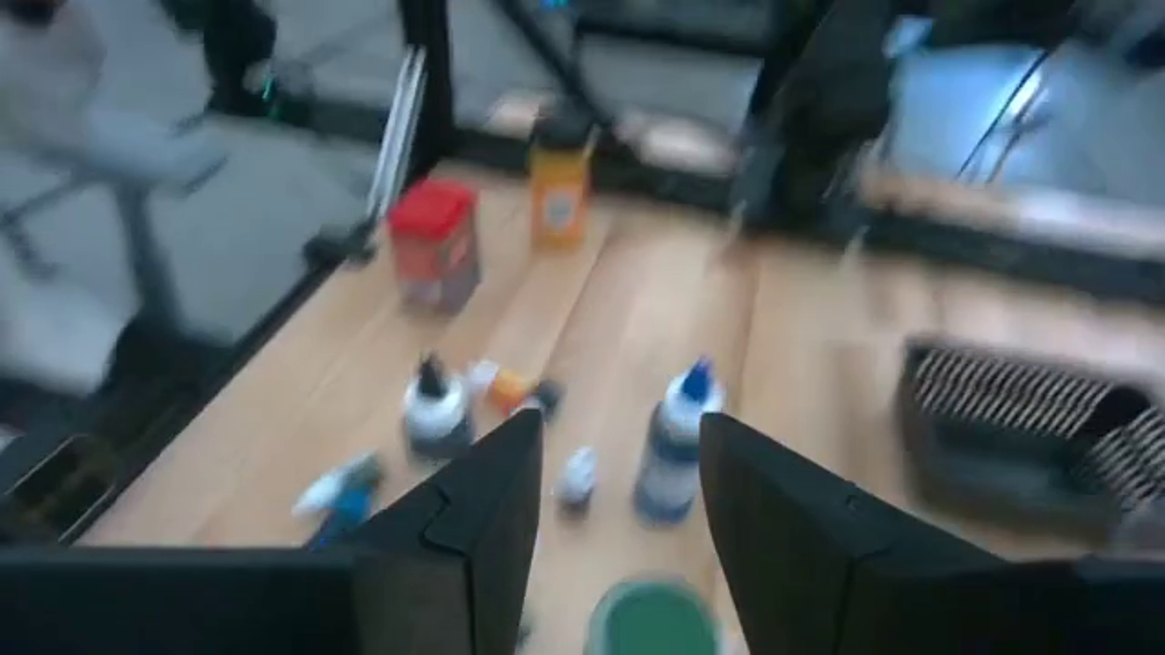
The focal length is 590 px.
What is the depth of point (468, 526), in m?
0.063
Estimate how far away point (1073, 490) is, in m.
0.371
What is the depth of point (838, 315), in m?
0.479
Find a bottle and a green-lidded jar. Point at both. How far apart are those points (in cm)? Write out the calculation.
Bottle: at (668, 470), depth ≈ 30.4 cm
Green-lidded jar: at (652, 617), depth ≈ 19.8 cm
Offset across the image ≈ 3.3 cm
Depth offset = 30.4 - 19.8 = 10.6 cm
Total distance = √(offset across the image² + depth offset²) = √(3.3² + 10.6²) = 11.1 cm
